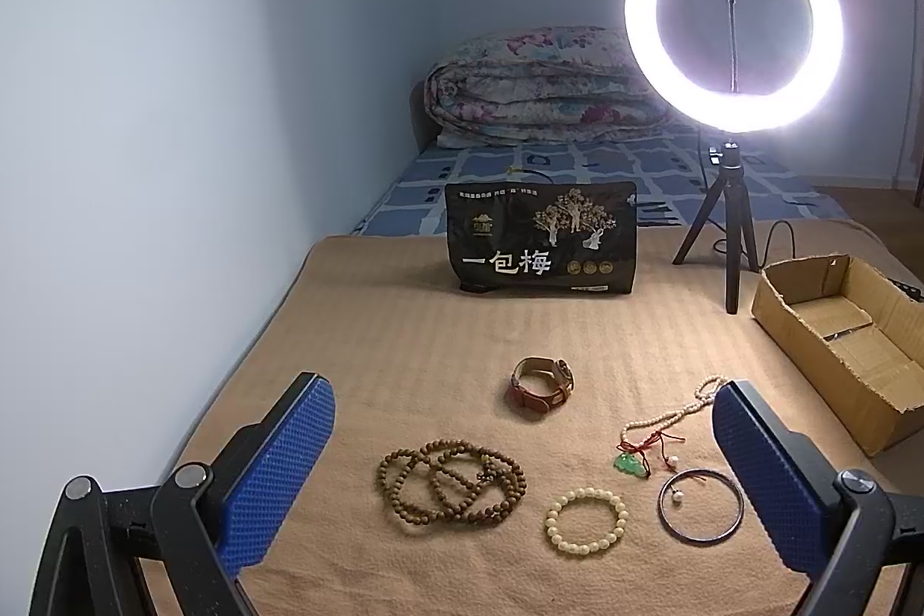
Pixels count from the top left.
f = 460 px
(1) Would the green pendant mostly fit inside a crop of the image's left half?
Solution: no
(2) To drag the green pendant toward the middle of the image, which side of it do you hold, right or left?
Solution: left
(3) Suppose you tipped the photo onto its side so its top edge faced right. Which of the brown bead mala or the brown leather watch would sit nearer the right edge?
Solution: the brown leather watch
